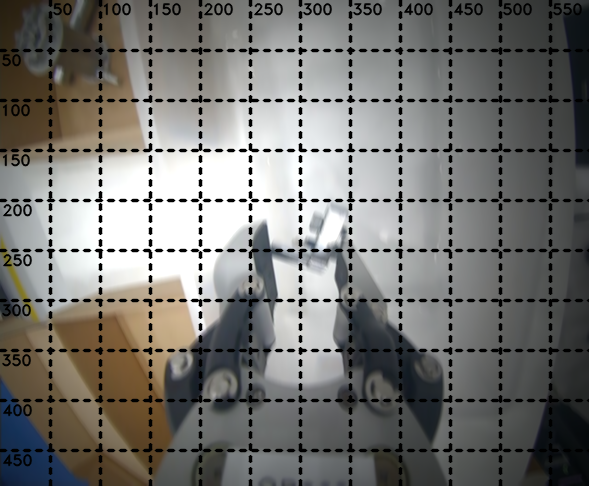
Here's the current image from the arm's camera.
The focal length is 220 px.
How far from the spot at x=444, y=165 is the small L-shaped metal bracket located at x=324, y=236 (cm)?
13.6 cm
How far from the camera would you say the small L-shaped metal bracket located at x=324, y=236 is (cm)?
11.9 cm
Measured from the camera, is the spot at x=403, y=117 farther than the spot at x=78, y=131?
Nope
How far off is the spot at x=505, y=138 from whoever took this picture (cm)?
16.4 cm
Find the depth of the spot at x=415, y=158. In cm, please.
17.8 cm
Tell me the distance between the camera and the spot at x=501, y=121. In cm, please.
16.1 cm
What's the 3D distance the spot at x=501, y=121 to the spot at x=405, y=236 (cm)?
11.7 cm
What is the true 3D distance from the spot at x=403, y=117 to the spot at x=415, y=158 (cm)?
3.4 cm
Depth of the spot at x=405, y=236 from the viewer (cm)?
19.5 cm
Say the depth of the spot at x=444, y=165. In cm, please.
17.6 cm
